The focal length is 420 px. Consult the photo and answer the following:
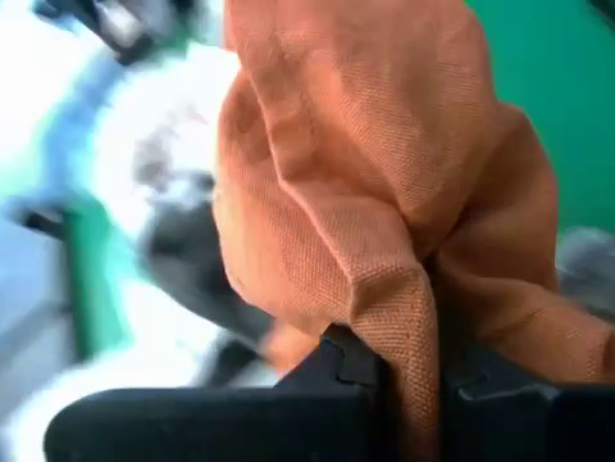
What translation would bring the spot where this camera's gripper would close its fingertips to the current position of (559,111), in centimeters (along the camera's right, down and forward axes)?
(20.3, -12.6, 23.9)

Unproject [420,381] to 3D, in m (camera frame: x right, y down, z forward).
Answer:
(0.019, 0.025, 0.066)

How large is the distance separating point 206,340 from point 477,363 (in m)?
0.408

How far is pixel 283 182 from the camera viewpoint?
0.096 m

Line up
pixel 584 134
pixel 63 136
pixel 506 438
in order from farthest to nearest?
pixel 63 136 → pixel 584 134 → pixel 506 438

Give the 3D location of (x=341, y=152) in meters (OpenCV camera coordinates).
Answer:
(0.008, -0.018, 0.095)

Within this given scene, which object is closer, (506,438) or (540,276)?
(506,438)

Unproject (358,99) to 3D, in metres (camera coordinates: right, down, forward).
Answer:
(0.011, -0.029, 0.091)

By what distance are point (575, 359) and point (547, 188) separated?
0.044m

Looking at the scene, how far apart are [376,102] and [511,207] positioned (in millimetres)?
44

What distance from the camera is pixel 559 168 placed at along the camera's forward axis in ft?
1.109

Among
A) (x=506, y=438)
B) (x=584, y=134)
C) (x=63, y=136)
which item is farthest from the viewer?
(x=63, y=136)

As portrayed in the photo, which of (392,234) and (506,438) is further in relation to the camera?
(392,234)

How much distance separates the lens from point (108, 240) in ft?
2.196

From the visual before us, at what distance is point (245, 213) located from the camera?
0.340ft

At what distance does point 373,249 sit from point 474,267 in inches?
1.42

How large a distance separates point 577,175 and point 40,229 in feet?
2.767

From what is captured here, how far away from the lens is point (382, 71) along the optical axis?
0.299ft

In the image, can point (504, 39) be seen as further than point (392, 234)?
Yes

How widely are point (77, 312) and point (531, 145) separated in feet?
2.313

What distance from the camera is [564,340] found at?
0.084 meters

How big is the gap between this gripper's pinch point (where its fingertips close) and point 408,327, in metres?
0.038

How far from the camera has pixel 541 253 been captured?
101 mm

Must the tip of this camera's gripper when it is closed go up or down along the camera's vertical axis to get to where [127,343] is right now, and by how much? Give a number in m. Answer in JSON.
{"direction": "down", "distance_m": 0.131}

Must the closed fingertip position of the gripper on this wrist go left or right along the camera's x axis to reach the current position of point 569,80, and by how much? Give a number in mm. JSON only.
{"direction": "right", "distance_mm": 212}

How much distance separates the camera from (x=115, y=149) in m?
0.561

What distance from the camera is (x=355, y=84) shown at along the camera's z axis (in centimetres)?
9.1
